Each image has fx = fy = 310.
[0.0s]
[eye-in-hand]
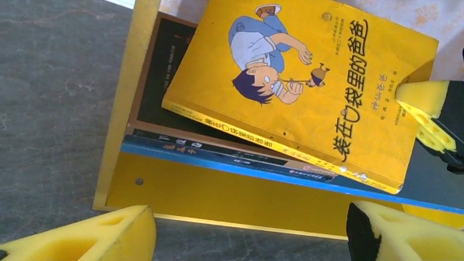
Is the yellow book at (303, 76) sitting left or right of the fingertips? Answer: right
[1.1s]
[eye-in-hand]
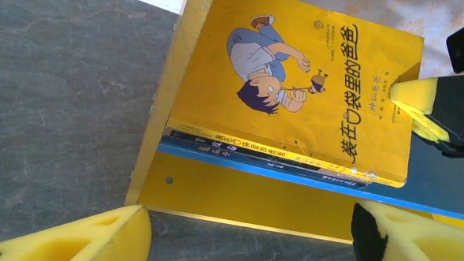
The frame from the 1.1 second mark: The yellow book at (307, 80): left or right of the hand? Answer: right
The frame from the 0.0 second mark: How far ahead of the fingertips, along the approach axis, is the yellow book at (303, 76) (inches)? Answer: 7.1 inches
